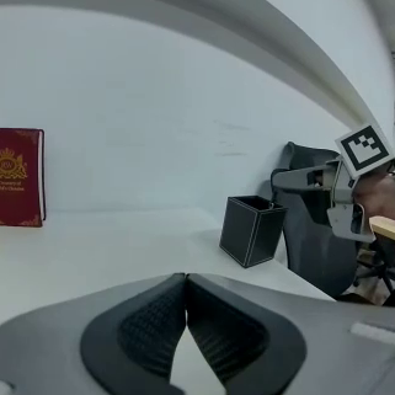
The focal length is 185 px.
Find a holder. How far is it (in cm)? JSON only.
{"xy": [252, 229], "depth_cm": 31.2}
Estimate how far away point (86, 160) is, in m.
0.465
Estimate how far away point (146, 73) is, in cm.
47.8
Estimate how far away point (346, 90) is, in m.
0.862
